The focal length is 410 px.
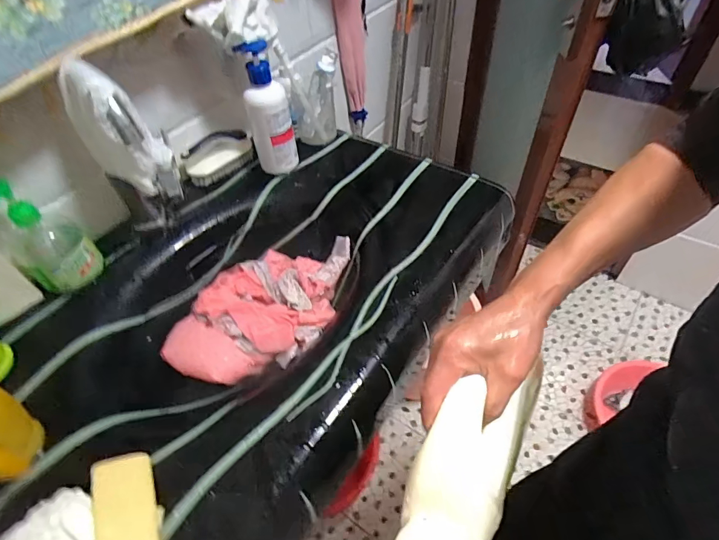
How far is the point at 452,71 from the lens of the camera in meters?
1.416

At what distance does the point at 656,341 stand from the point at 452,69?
44.73 inches

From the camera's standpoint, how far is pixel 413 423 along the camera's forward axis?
1229 mm

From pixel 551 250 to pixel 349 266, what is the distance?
1.099ft

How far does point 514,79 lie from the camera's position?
1.368m

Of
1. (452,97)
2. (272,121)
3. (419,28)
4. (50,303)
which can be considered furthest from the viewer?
(452,97)

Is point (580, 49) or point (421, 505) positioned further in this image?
point (580, 49)

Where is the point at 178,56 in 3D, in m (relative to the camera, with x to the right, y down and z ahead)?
(-0.268, -0.315, 0.608)

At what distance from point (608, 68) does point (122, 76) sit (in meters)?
0.785

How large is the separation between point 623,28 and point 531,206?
1.218 ft

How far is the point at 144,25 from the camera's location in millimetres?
535

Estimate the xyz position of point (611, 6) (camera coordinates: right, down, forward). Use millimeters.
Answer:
(386, -404, 638)

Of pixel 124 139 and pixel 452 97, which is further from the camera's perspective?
pixel 452 97

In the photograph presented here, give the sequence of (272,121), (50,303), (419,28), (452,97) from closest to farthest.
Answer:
1. (50,303)
2. (272,121)
3. (419,28)
4. (452,97)

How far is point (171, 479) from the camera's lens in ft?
1.414

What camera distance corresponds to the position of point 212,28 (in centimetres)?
58.7

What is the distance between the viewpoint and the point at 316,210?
2.393 feet

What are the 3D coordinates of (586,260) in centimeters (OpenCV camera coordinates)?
(19.5, -0.8, 35.2)

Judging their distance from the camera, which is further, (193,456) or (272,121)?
(272,121)

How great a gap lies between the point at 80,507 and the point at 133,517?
0.165 ft

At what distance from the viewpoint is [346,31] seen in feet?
3.369

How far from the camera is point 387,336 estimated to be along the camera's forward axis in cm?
52.7

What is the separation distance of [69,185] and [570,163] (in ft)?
6.341
